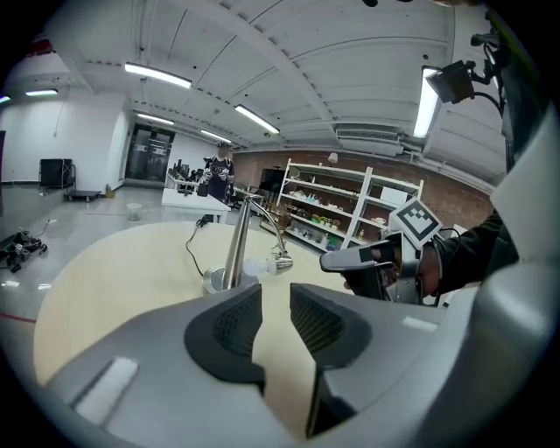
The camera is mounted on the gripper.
Q1. Distance between the surface at column 265, row 157 and the surface at column 217, row 288 please
Answer in m. Roughly is fine.
A1. Straight-line distance, the surface at column 265, row 157 to the surface at column 217, row 288: 5.4 metres.

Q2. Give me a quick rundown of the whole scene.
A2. A wide fisheye view from a gripper looks over a pale round table with a shiny metal object with a curved neck on it. A hand at the right holds another device with a black-and-white square marker on it. Behind are a person standing near a white table, white shelves full of items against a brick wall, and ceiling strip lights in a large workshop-like room.

Q3. Which sits further from the lens, the surface at column 217, row 288 or the surface at column 306, row 140?
A3. Given the surface at column 306, row 140 and the surface at column 217, row 288, the farther one from the lens is the surface at column 306, row 140.

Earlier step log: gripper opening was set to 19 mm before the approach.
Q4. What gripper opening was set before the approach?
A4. The gripper opening was set to 19 mm.

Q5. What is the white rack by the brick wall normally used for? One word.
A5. Storage

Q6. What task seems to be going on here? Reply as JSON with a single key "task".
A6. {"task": "using hand-held grippers to handle a shiny metal object on a round table"}

Q7. quick q: the surface at column 362, row 168 farther from cam than the lamp at column 241, row 255? Answer yes or no.
A7. yes

